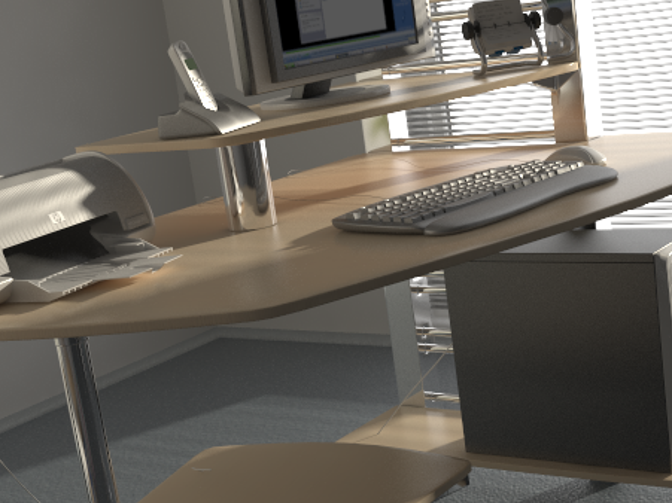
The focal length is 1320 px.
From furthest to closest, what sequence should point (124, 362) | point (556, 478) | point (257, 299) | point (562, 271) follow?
point (124, 362), point (556, 478), point (562, 271), point (257, 299)

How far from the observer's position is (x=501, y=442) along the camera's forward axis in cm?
263

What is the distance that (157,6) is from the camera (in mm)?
4321

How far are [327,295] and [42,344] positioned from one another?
2.47m

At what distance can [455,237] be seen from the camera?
1.84 m

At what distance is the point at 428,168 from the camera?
2.52m

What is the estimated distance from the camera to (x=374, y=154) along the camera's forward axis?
2.90 m

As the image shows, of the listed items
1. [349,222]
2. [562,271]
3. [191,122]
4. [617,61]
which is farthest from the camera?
[617,61]

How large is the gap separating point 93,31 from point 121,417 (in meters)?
1.20

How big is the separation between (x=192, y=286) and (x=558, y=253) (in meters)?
0.92

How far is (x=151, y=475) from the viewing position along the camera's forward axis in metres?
3.23

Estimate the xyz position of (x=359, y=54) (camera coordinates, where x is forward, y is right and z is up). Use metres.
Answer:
(2.43, 0.04, 0.36)

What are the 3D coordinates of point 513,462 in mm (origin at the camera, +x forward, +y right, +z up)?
(2599, 352, -419)

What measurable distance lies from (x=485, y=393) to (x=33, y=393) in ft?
5.74

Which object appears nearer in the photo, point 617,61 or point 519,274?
point 519,274

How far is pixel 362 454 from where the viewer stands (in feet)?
7.70

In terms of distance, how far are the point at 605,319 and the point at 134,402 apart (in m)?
1.84

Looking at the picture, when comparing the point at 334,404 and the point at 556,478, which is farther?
the point at 334,404

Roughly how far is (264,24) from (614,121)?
1.58 metres

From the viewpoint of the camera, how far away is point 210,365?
4.17 meters

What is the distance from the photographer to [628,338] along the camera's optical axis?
2.41 m

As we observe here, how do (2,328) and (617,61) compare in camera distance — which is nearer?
(2,328)

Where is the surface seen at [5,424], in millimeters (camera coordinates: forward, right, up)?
(3783, -947, -498)
